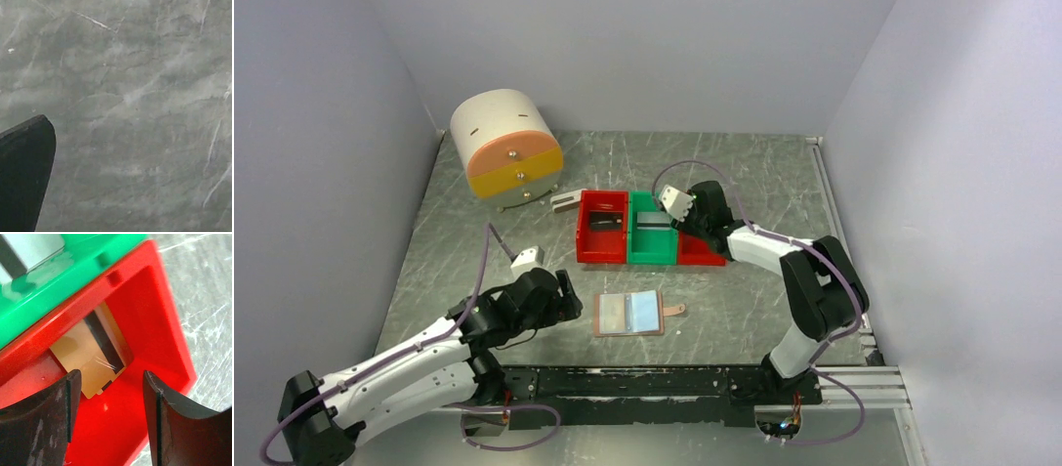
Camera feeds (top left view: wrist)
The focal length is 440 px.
camera-to-point at (169,66) distance (centimetres) = 21
more distant of the point at (17,177) / the point at (91,8) = point at (91,8)
d(the point at (185,24), the point at (17,177)) (centimetres) = 12
the point at (57,218) camera distance (centimetres) = 23
the point at (185,24) depth (from camera) (centimetres) = 21
